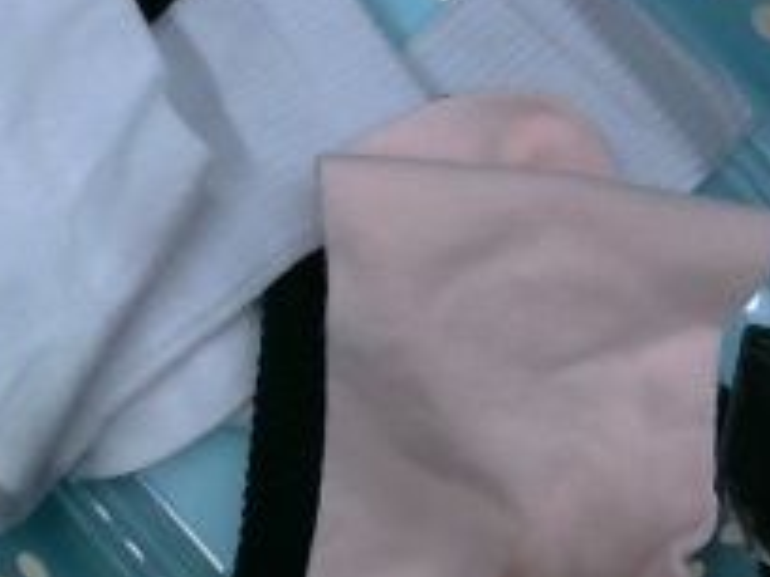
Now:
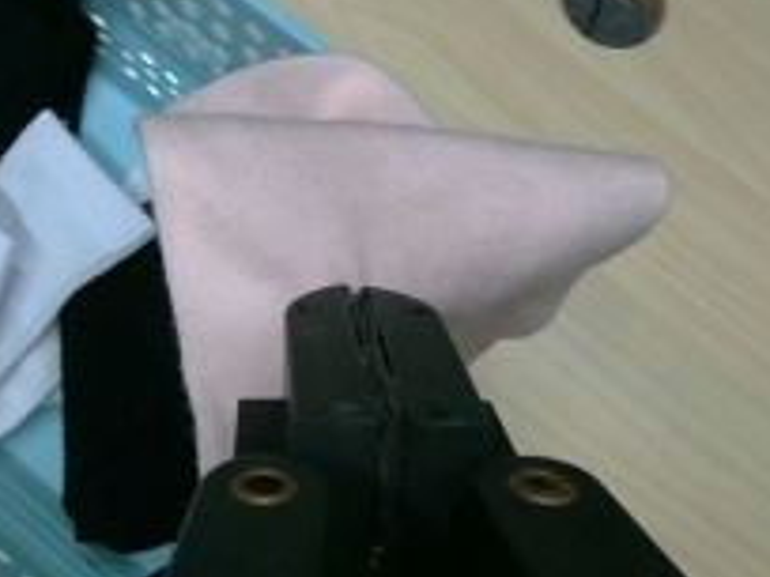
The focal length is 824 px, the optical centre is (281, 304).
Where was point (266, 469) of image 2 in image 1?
on the gripper
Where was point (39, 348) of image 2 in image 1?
[224, 339]
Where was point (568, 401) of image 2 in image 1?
out of view
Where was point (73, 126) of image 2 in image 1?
out of view
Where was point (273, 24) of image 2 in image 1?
out of view
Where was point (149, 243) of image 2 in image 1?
hidden
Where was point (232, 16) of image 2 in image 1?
out of view
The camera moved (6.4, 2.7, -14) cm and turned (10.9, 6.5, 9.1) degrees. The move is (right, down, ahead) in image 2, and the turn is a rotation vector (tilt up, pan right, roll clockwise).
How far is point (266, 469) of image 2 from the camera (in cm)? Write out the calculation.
Same point in image 1: it moves with the camera, so can't triangulate
Estimated depth: about 7.3 cm
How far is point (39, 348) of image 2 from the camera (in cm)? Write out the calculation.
Same point in image 1: (224, 339)
Lens distortion: small
With the camera's turn undone = (224, 339) rotated by (-10.9, -6.5, -9.1) degrees = (145, 517)
Parallax in y = 517 - 348 = 169 px
Pixels from centre = 517 - 304 = 213 px
Depth = (focal length * move down - pixels from centre * move ahead) / parallax = (824 * 2.7 - 213 * (-14)) / 169 = (2224.8 - (-2982)) / 169 = 5206.8 / 169 = 30.8 cm
